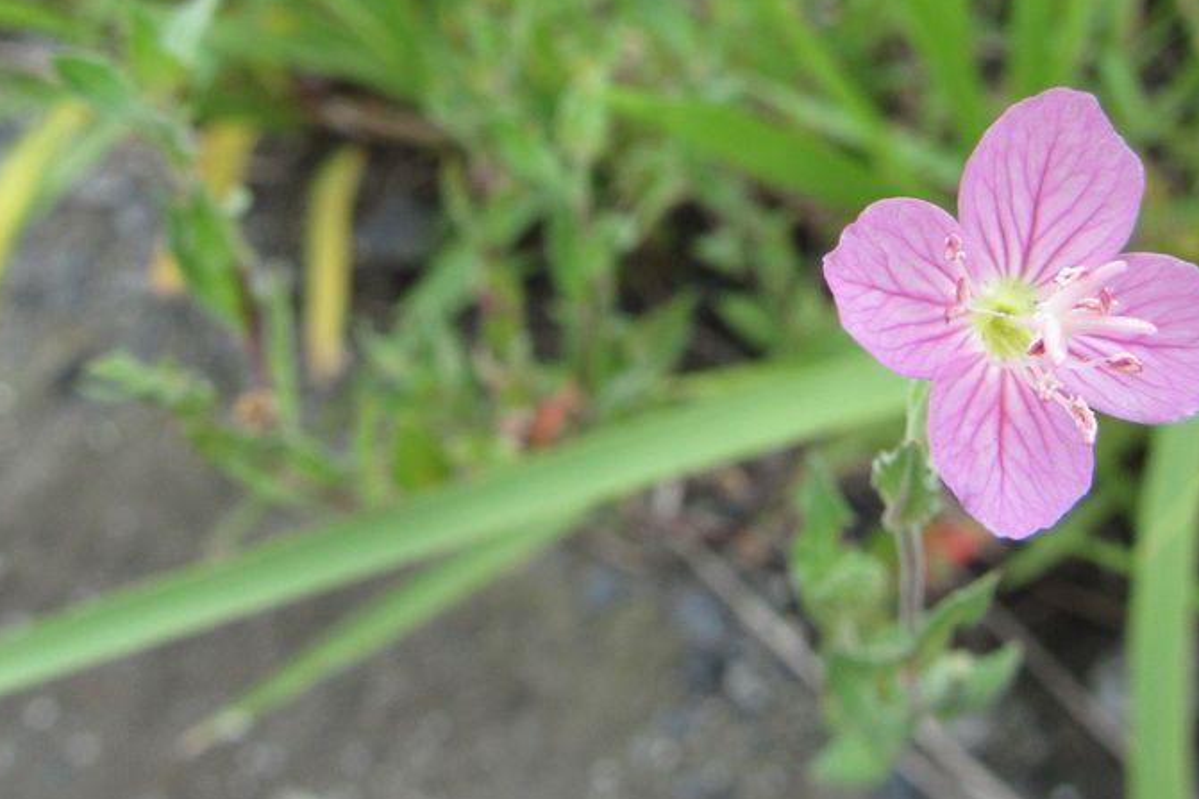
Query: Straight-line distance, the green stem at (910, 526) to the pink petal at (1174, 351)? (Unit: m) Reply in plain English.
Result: In the real scene, the green stem at (910, 526) and the pink petal at (1174, 351) are separated by 0.020 m, point to point.
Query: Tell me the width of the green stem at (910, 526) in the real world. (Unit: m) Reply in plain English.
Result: Width-wise, the green stem at (910, 526) comes in at 0.002 m.
